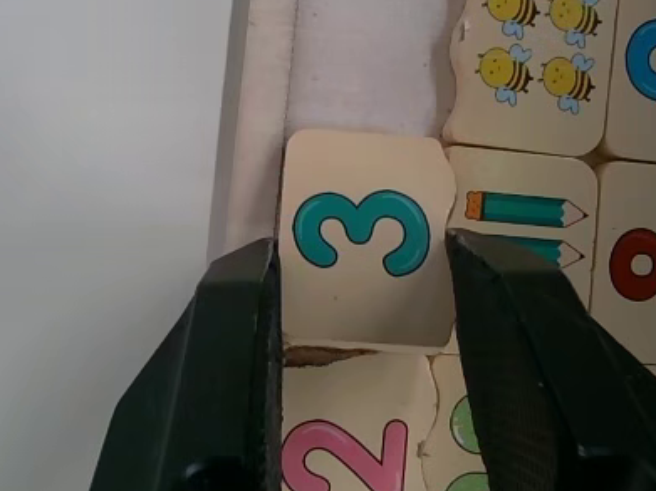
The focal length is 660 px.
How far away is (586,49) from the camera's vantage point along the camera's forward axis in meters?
0.11

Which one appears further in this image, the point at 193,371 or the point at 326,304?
the point at 326,304

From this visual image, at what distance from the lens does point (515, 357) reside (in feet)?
0.24

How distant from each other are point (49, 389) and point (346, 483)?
0.170 ft

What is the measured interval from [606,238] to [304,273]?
0.05 m

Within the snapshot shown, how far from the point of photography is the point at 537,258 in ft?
0.28

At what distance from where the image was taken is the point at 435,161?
108mm

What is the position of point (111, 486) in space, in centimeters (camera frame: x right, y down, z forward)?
(-1.9, 2.2, 5.9)

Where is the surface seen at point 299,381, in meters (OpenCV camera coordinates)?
(-0.005, 0.022, 0.111)

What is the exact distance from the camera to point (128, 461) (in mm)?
61

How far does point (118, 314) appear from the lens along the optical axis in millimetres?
109

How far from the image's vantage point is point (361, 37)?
4.33 inches

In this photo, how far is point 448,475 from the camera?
11.6 centimetres

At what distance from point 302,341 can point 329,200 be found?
0.02 m

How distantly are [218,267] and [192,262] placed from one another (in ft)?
0.07

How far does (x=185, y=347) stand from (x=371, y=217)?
4.5cm

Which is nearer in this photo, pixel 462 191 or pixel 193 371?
pixel 193 371

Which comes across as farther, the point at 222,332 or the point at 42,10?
the point at 42,10

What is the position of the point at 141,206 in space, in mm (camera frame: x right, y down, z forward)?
(-31, -6, 108)

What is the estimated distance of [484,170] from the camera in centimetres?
11.2

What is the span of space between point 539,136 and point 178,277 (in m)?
0.07
